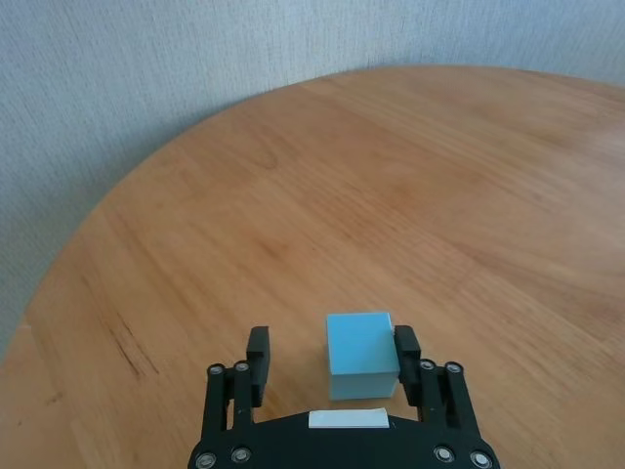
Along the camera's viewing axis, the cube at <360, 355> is 169 millimeters out.
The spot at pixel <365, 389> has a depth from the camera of 176 millimeters.
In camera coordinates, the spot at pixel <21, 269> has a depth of 415 millimeters.
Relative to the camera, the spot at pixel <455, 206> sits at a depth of 276 millimeters.
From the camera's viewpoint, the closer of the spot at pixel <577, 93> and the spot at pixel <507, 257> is the spot at pixel <507, 257>.
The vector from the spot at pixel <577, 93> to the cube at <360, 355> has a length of 381 millimeters.
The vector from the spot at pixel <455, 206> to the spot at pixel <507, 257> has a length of 52 millimeters.
